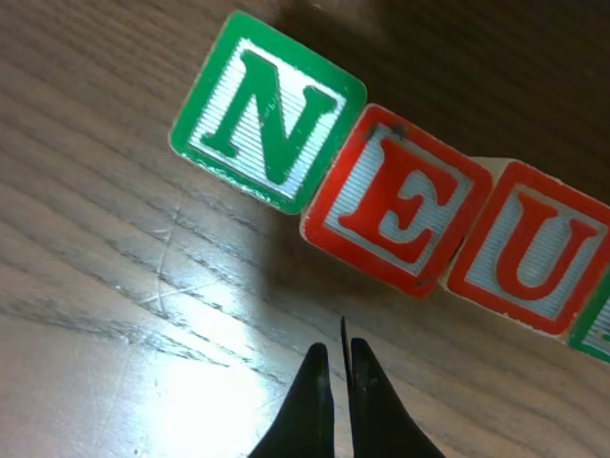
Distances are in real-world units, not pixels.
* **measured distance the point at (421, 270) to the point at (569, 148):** 6.2 cm
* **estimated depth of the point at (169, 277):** 11.6 cm
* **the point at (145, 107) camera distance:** 10.8 cm
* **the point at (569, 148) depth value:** 10.8 cm
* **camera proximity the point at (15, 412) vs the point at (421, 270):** the point at (421, 270)
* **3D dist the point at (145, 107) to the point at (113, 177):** 2.0 cm
